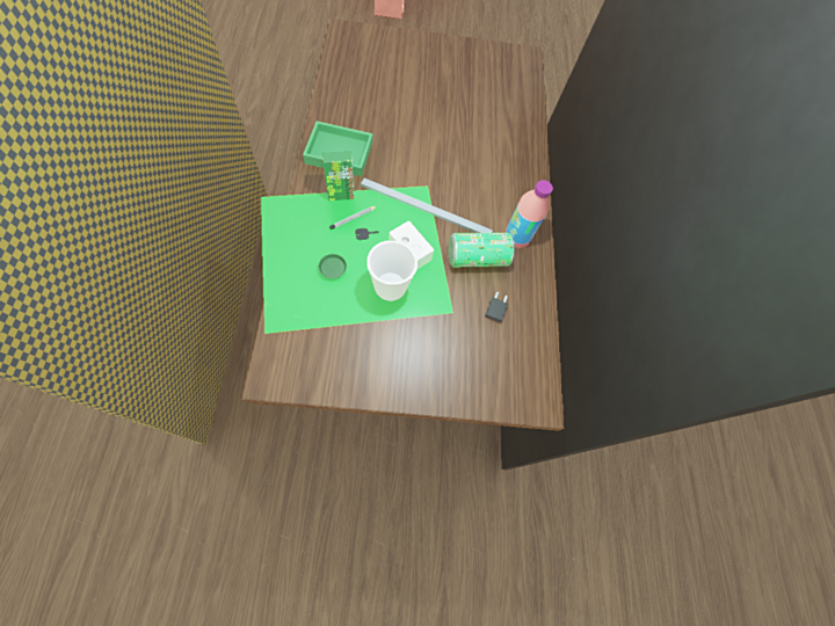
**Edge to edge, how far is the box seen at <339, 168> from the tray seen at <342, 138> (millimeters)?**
41

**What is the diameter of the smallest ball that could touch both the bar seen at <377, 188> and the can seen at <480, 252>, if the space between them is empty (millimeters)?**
20

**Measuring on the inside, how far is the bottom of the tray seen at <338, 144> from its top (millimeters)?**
21

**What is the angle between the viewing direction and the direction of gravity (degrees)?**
23

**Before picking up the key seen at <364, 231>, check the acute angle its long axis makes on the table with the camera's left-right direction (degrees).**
11

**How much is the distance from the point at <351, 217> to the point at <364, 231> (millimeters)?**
40

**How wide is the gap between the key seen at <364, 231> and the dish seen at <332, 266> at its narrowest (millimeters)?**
54

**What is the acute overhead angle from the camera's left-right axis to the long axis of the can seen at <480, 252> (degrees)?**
4

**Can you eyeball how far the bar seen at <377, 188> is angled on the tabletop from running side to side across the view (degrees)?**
23

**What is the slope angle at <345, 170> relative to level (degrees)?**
90

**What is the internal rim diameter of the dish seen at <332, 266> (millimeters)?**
52

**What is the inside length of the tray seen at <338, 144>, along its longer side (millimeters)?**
117

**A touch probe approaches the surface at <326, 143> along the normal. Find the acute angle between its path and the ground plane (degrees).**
90

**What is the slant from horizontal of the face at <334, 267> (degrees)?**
0

